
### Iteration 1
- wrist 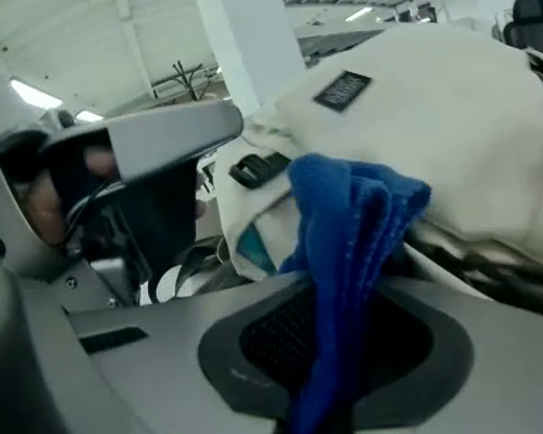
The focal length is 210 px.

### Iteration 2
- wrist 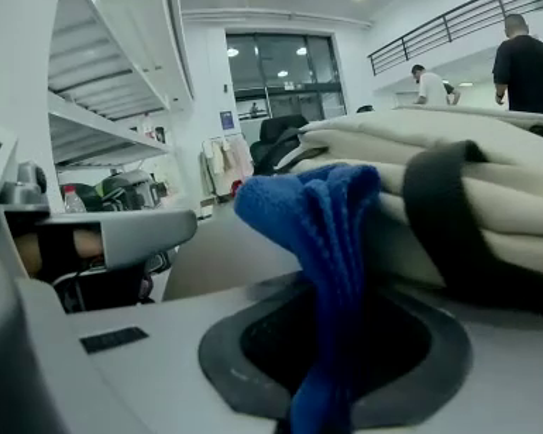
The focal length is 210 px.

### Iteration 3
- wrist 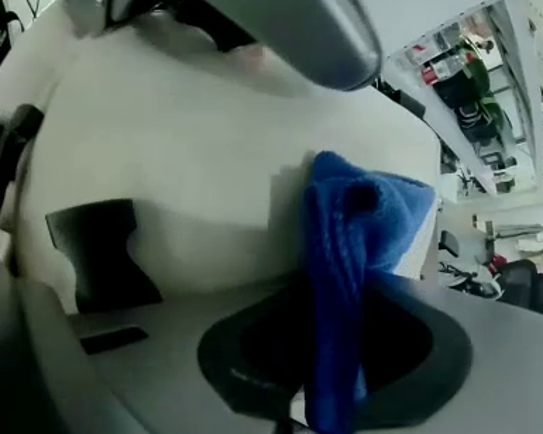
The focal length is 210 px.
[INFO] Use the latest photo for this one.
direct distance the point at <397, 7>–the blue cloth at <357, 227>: 47.4 centimetres.
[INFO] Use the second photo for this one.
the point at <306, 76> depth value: 540.3 centimetres.
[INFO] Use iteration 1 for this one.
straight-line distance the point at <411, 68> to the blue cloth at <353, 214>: 14.7 centimetres.
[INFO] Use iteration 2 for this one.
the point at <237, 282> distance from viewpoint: 31.8 centimetres.
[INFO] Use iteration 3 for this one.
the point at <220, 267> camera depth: 8.4 centimetres.
